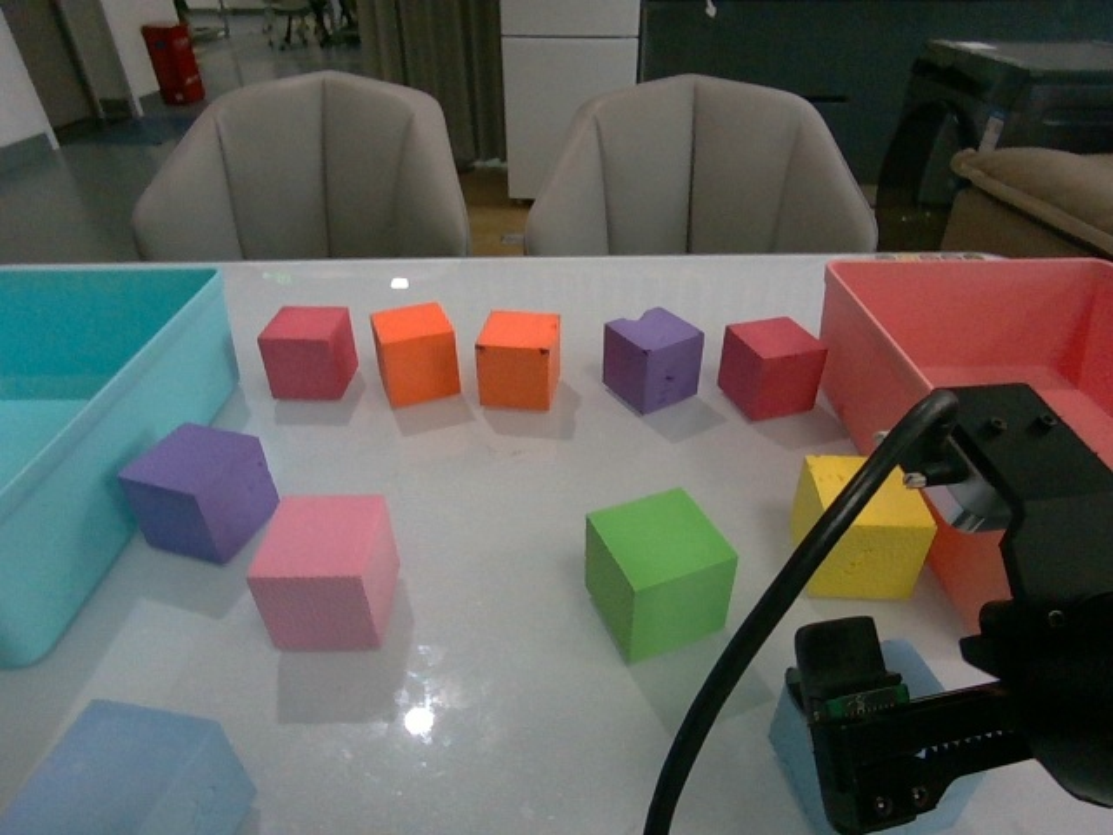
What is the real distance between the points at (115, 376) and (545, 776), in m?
0.344
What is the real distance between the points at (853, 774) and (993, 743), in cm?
5.4
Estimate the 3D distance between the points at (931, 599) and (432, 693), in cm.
29.2
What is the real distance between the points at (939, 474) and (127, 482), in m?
0.428
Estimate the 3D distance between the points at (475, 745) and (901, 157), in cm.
244.6
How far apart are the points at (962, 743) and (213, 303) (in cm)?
54.0
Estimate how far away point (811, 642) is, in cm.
20.8
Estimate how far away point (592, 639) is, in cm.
39.7
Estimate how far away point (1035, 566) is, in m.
0.200
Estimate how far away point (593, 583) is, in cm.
39.0
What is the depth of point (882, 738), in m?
0.197
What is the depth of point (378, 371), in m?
0.604
